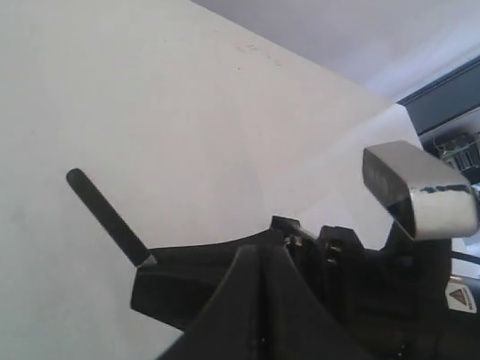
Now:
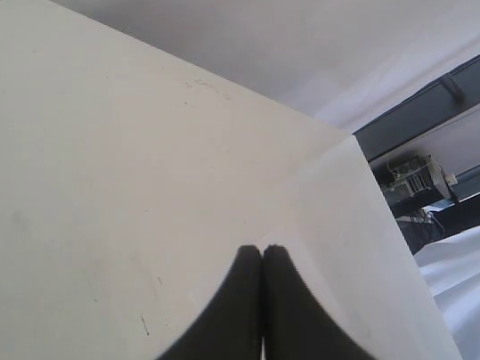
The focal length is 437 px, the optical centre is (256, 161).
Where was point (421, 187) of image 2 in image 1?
[468, 165]
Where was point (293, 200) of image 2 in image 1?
[342, 169]
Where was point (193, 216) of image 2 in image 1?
[245, 180]
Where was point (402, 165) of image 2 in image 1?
[450, 141]
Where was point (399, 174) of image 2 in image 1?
[445, 151]
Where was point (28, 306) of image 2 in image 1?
[96, 256]
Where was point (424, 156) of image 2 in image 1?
[473, 133]
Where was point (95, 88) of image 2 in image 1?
[153, 49]
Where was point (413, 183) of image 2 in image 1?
[460, 160]
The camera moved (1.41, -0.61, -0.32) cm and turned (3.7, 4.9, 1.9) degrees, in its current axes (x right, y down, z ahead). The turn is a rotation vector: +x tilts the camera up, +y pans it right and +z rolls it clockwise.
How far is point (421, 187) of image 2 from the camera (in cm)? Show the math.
Match in image 1: (468, 165)
Lens distortion: small
Corrected for the turn = (468, 165) rotated by (-3.7, -4.9, -1.9) degrees = (424, 186)
Disparity in x = 424 - 421 = 3 px, too small to triangulate
Depth by eye ≈ 246.6 cm
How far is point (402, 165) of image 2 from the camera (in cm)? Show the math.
Match in image 1: (450, 141)
Lens distortion: small
Corrected for the turn = (450, 141) rotated by (-3.7, -4.9, -1.9) degrees = (406, 164)
Disparity in x = 406 - 402 = 4 px, too small to triangulate
Depth by eye ≈ 255.2 cm
